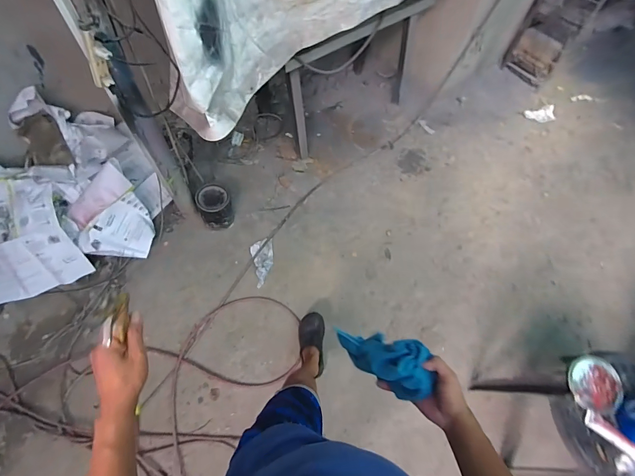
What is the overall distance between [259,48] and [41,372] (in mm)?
1665

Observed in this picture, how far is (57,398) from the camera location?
1341mm

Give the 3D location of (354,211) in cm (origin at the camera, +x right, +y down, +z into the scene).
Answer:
(18.2, -13.4, 171.0)

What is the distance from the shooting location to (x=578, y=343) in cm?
145.6

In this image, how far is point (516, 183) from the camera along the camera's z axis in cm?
184.2

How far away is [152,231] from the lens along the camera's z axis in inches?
64.12

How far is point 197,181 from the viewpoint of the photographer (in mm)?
1768

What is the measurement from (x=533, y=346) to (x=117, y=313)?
1.620 meters

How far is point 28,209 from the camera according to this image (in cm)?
139.6

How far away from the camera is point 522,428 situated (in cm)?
131.0

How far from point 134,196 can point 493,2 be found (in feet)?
6.642

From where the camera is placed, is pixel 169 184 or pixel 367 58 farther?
pixel 367 58

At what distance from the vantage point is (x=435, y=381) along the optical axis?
1.901ft

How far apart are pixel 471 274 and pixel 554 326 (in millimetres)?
389

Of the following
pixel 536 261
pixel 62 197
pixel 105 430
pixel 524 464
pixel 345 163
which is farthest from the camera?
pixel 345 163

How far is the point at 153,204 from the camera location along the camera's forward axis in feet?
5.681

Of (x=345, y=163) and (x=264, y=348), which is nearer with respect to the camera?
(x=264, y=348)

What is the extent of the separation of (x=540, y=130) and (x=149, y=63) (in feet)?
6.920

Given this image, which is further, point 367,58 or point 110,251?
point 367,58

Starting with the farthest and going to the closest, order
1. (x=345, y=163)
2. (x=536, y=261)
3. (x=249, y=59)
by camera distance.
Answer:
(x=345, y=163) > (x=536, y=261) > (x=249, y=59)

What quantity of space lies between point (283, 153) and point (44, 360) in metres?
1.586

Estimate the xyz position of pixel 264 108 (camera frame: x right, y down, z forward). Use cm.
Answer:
(-33.2, -78.0, 199.9)

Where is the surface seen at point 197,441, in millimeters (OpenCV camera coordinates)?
(-495, 833, 1280)
